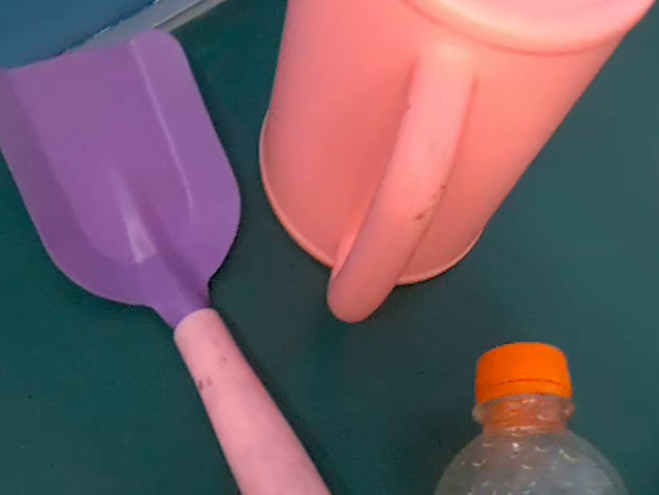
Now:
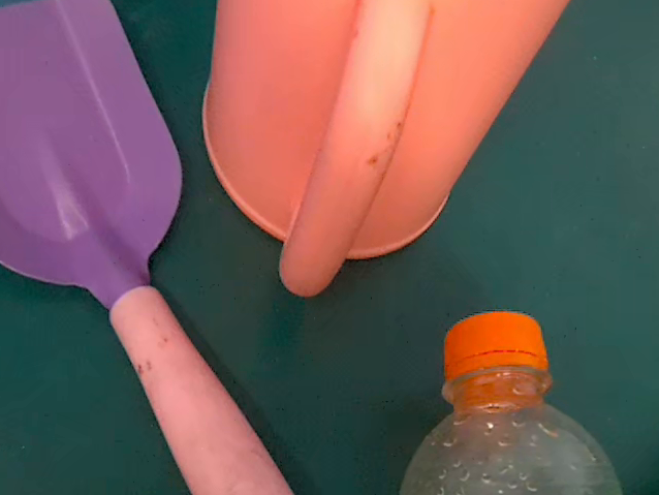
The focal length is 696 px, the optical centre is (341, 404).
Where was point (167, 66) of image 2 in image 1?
[227, 94]
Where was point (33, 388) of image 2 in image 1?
[104, 396]
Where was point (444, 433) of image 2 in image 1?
[473, 453]
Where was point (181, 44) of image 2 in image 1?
[241, 77]
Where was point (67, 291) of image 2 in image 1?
[136, 310]
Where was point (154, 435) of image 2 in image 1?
[210, 443]
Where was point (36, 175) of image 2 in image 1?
[110, 203]
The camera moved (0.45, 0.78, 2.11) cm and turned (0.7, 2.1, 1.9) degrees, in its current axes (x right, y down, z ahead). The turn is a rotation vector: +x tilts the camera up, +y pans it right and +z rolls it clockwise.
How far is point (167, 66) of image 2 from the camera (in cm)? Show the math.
Same point in image 1: (227, 94)
Lens distortion: small, but non-square pixels can throw off triangulation
Depth by eye ≈ 25.3 cm
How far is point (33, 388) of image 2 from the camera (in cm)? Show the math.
Same point in image 1: (104, 396)
Lens distortion: small
Without the rotation = (104, 396) rotated by (-0.7, -2.1, -1.9) degrees = (75, 413)
Shift in x = 75 - 33 = 42 px
Pixels from centre = 75 - 341 = -266 px
Depth = (focal length × move right - pixels from centre × move ahead) / shift = (696 × 0.45 - (-266) × 2.11) / 42 = (313.2 - (-561.26)) / 42 = 874.46 / 42 = 20.8 cm
